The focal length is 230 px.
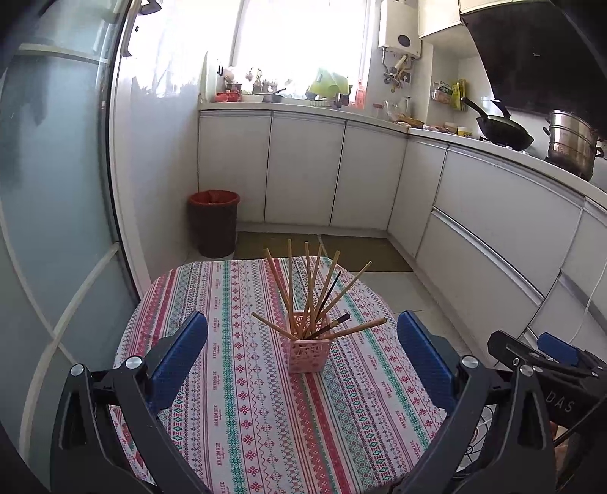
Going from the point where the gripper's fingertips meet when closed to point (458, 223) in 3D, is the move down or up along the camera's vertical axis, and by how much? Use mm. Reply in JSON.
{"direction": "up", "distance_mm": 143}

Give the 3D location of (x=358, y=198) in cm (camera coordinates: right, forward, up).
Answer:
(33.7, 139.5, 30.5)

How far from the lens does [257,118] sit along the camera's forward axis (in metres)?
1.089

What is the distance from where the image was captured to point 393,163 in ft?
4.242

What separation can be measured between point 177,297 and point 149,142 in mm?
517

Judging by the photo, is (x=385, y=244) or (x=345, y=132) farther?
(x=385, y=244)

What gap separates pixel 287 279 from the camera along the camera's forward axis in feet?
2.115

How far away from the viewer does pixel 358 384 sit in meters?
0.383

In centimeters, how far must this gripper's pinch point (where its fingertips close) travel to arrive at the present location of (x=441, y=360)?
8.0

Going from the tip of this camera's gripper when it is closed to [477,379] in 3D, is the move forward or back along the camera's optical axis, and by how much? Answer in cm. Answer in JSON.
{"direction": "back", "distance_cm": 7.7}

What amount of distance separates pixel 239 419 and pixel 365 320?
367 millimetres

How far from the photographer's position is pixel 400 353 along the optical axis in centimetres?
45.3

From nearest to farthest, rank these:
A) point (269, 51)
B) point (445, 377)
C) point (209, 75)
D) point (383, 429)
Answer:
point (445, 377), point (383, 429), point (209, 75), point (269, 51)

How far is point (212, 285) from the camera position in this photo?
588 mm

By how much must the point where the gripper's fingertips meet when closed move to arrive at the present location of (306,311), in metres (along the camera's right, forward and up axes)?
(0.006, 0.277, -0.076)

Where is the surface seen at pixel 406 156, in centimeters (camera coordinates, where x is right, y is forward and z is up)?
(62.5, 125.4, 56.0)

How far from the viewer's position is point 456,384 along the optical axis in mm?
59

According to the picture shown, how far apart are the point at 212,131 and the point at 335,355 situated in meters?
1.207

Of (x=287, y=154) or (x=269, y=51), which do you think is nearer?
(x=287, y=154)

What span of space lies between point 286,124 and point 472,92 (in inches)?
55.16

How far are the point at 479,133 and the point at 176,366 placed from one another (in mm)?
1810

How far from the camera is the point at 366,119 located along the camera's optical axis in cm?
114.0

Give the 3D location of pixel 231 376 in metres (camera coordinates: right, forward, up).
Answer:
(-0.134, 0.373, -0.236)

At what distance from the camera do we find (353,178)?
4.342ft

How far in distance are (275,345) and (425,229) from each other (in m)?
1.002

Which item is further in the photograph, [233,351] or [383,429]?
[233,351]

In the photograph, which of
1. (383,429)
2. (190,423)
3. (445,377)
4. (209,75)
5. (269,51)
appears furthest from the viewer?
(269,51)
